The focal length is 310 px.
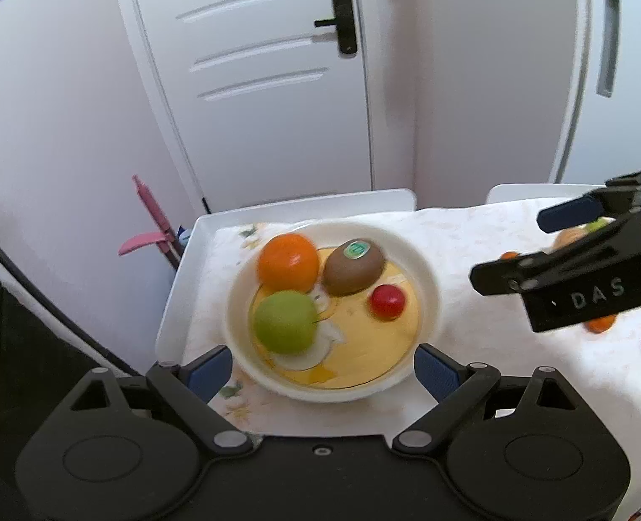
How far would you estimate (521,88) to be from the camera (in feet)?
1.418

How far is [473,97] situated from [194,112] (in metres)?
0.971

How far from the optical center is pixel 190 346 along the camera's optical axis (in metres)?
0.273

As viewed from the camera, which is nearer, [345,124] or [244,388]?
[244,388]

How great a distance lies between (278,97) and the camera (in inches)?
41.24

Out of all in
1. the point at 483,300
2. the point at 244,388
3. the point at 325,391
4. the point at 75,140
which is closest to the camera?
the point at 325,391

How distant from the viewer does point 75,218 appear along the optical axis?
24.28 inches

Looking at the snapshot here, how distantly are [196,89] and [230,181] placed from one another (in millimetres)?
437

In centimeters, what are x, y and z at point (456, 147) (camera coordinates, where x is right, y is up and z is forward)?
(39.6, 33.6, 81.7)

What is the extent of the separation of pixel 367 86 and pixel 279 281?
1.023m

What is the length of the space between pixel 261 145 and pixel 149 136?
0.450 meters

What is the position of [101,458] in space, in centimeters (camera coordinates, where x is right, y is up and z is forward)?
(-4.6, -4.0, 4.3)

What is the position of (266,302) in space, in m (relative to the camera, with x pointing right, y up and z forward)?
(-0.044, -0.034, 0.248)

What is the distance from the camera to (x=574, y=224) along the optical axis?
16.5 cm

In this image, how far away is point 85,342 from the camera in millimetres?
402

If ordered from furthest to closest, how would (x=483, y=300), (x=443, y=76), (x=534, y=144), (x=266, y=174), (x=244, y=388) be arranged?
(x=266, y=174)
(x=443, y=76)
(x=534, y=144)
(x=483, y=300)
(x=244, y=388)

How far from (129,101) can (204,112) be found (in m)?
0.305

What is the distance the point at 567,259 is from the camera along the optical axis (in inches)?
3.70

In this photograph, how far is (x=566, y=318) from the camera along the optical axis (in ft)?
0.260

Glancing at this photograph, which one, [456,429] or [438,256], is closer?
[456,429]

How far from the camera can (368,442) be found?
0.058 metres

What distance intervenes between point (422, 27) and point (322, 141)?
601mm

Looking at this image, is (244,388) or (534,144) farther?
(534,144)
